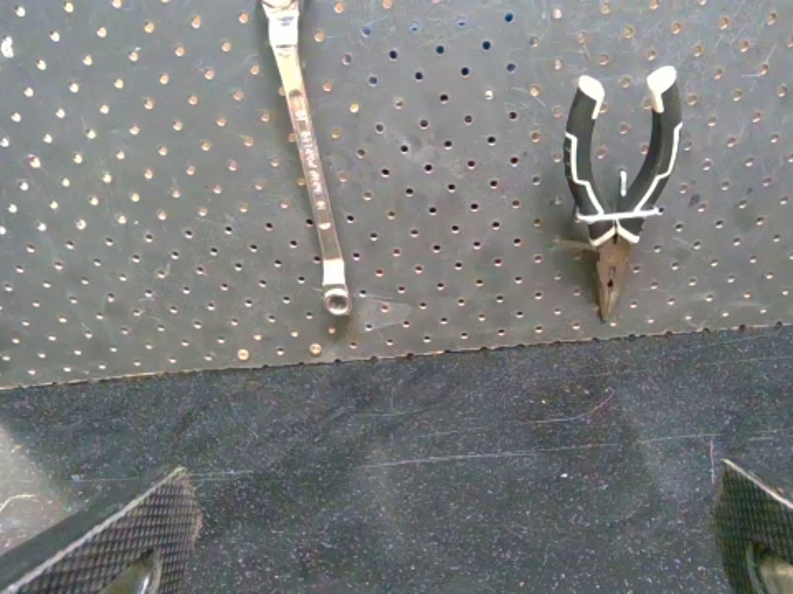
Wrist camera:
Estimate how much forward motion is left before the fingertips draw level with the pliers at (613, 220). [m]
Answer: 0.235 meters
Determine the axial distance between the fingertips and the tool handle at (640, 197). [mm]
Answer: 240 millimeters
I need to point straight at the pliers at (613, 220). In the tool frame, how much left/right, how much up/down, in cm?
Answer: Right: 8.6 centimeters and down: 2.4 centimeters
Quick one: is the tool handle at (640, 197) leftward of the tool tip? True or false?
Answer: False
